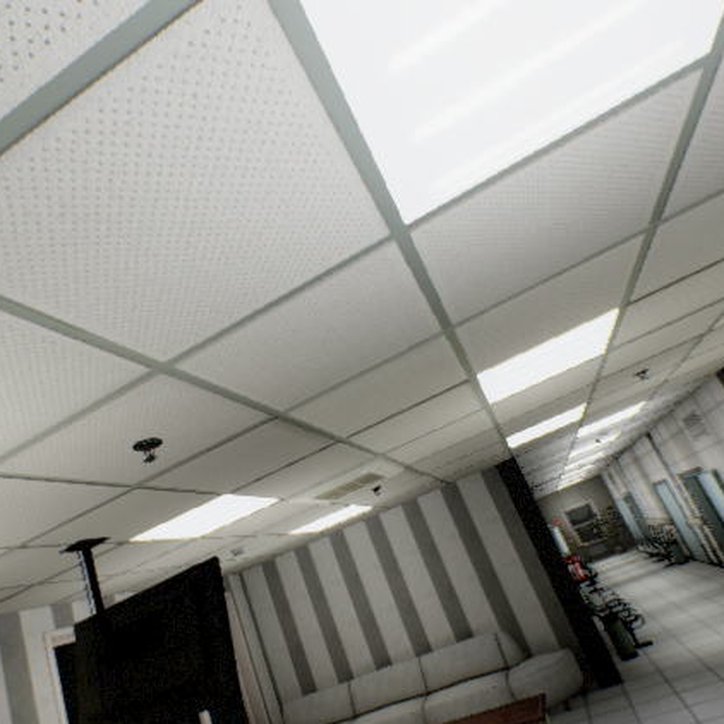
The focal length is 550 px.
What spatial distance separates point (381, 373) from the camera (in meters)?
3.00

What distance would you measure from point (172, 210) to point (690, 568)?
1565 centimetres

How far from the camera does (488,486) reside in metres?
8.27

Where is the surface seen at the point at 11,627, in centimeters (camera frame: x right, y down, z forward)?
(-347, 262, 497)

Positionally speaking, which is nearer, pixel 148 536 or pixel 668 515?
pixel 148 536

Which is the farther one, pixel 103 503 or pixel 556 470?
pixel 556 470

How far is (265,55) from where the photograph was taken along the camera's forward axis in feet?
3.83

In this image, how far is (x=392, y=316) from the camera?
2431 mm

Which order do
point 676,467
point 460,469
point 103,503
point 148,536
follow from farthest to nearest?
point 676,467 > point 460,469 > point 148,536 > point 103,503

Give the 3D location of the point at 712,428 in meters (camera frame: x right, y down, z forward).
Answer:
(5.62, 1.13, 9.09)

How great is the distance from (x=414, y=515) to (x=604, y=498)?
1856 centimetres

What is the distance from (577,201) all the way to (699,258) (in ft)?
5.10

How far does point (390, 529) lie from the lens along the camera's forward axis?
8.53 metres

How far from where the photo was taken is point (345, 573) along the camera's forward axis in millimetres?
8542

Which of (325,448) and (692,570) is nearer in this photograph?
(325,448)

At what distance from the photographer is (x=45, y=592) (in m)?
4.79

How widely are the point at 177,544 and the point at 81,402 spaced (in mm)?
3475

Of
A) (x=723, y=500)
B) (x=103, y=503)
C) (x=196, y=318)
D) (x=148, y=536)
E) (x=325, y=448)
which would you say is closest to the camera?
(x=196, y=318)

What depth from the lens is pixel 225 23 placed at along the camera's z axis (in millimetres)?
1079

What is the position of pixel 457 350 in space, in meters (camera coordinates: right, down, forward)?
(0.53, -0.04, 3.18)

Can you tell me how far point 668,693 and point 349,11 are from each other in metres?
7.58

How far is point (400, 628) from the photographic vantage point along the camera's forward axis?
806cm

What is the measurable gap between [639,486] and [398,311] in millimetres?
17364
